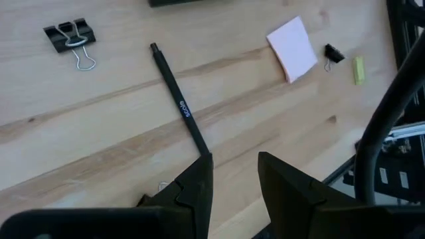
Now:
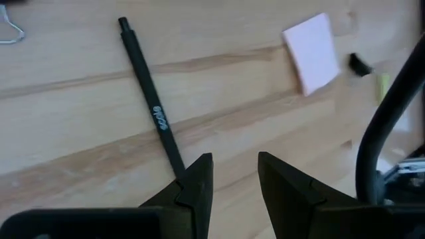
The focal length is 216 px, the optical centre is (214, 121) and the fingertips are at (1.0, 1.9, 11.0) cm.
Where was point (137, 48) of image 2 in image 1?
[164, 62]
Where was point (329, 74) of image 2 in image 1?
[308, 64]
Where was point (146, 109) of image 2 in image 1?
[174, 104]
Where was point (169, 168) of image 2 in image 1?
[194, 144]
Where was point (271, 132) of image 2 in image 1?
[266, 113]
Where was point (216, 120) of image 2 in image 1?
[223, 108]
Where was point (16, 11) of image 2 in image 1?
[91, 48]
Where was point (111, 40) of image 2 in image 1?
[147, 59]
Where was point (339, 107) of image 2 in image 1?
[320, 89]
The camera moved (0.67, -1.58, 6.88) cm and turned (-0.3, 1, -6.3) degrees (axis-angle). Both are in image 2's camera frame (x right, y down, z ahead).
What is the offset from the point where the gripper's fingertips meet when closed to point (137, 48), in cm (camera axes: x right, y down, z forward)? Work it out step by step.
Same point in image 1: (164, 62)
Lens distortion: small
Without the rotation = (164, 62) rotated by (0.3, -1, 6.3) degrees = (167, 55)
Shift in x = 167 − 137 = 30 px
Pixels from centre = 167 − 214 = -47 px
Depth = (focal length × move right − pixels from centre × move ahead) / shift = (216 × 0.67 − (-47) × 6.88) / 30 = (144.72 − (-323.36)) / 30 = 468.08 / 30 = 15.6 cm
Right of the camera = (x − centre x) × depth / focal length = (137 − 214) × 15.6 / 216 = -5.6 cm
Down from the camera = (y − centre y) × depth / focal length = (48 − 121) × 15.6 / 216 = -5.3 cm
Offset = (right, down, depth) − fingertips = (-5.6, -5.3, 15.6) − (1.0, 1.9, 11.0) = (-6.6, -7.2, 4.6) cm
Would the fingertips close on that exact spot? no
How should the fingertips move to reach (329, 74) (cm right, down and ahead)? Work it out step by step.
Same point in image 1: (308, 64)
Lens distortion: small
Without the rotation = (308, 64) rotated by (0.3, -1, 6.3) degrees = (309, 74)
Shift in x = 309 − 329 = -20 px
Pixels from centre = 309 − 214 = 95 px
Depth = (focal length × move right − pixels from centre × move ahead) / shift = (216 × 0.67 − 95 × 6.88) / (-20) = (144.72 − 653.6) / (-20) = -508.88 / (-20) = 25.4 cm
Right of the camera ≈ 13.7 cm
Down from the camera ≈ -5.7 cm
Offset = (right, down, depth) − fingertips = (13.7, -5.7, 25.4) − (1.0, 1.9, 11.0) = (12.7, -7.6, 14.4) cm
Would the fingertips close on that exact spot? no
